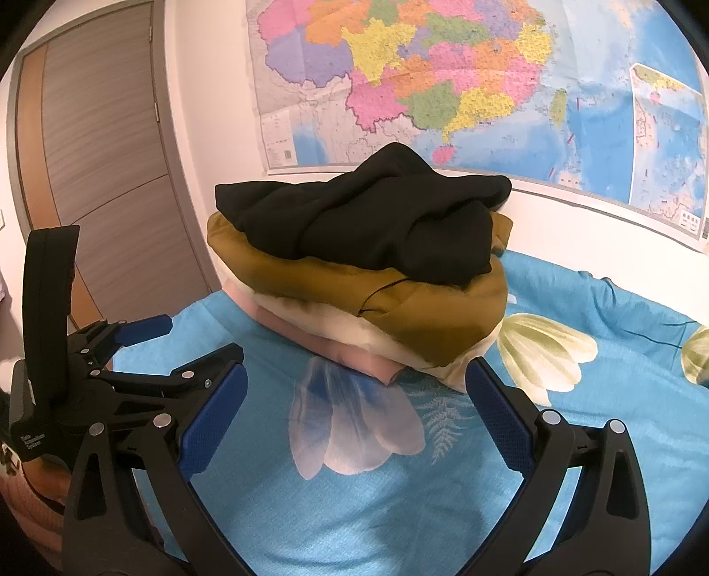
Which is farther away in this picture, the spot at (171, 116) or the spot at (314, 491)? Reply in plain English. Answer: Of the spot at (171, 116) and the spot at (314, 491), the one farther from the camera is the spot at (171, 116).
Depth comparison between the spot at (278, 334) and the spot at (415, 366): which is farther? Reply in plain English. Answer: Looking at the spot at (278, 334) and the spot at (415, 366), the one further back is the spot at (278, 334).
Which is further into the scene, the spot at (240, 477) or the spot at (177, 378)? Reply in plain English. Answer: Depth comparison of the spot at (240, 477) and the spot at (177, 378): the farther is the spot at (240, 477).
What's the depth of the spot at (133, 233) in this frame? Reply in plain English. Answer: Relative to the camera, the spot at (133, 233) sits at a depth of 94.0 cm.
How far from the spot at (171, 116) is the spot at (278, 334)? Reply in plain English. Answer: Going straight from the spot at (278, 334) to the spot at (171, 116) covers 128.5 cm.
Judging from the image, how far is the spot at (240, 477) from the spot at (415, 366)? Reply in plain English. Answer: The straight-line distance between the spot at (240, 477) and the spot at (415, 366) is 19.2 cm.
